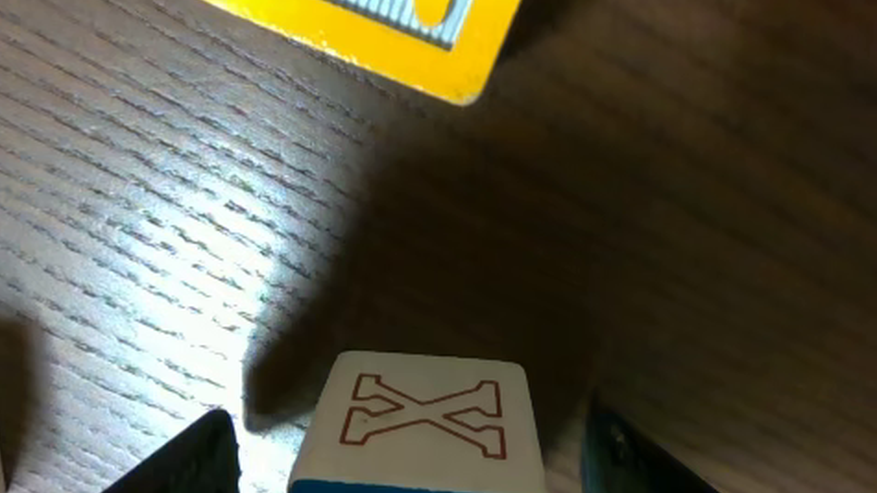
Report fingertip-to-small blue wooden letter block at (418, 468) range. Use cm. Reply in plain English.
=> About 2.7 cm straight-line.
